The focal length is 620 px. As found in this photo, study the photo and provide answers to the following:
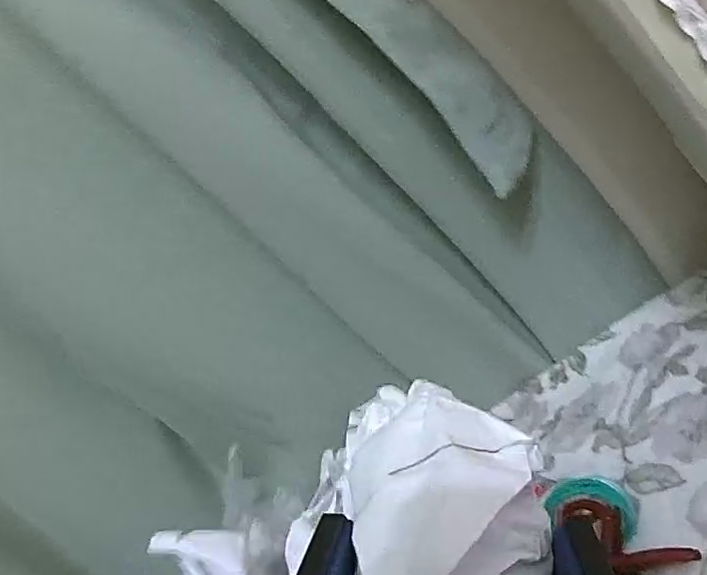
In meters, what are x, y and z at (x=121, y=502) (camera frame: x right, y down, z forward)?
(-0.270, 0.231, 0.627)

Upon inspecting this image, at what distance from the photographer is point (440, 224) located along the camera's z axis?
0.478 metres

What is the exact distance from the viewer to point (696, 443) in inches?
14.22

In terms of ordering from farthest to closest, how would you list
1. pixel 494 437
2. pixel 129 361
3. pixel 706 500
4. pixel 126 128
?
1. pixel 129 361
2. pixel 126 128
3. pixel 706 500
4. pixel 494 437

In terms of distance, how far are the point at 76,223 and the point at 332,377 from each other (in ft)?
0.949

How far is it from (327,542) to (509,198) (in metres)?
0.410

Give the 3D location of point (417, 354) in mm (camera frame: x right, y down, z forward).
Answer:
(58, 61, 549)

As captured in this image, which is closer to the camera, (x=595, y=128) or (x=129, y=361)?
(x=595, y=128)

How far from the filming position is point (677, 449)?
0.373m

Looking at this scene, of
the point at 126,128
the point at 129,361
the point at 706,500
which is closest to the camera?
the point at 706,500

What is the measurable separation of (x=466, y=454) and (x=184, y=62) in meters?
0.405

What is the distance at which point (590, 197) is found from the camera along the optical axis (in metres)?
0.484

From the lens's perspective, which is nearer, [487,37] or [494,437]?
[494,437]

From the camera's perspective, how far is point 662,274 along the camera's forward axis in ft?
1.672

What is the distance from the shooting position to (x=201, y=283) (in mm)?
556

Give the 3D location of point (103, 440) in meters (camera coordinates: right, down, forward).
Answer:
(-0.284, 0.161, 0.629)

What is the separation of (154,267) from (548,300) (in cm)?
35.7

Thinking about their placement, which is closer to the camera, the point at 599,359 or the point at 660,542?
the point at 660,542

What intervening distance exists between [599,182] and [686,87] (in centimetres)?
23.1

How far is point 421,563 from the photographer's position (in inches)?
3.81

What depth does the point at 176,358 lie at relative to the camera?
568 mm

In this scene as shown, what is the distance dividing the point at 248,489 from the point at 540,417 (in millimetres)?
382

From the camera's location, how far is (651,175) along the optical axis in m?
0.451
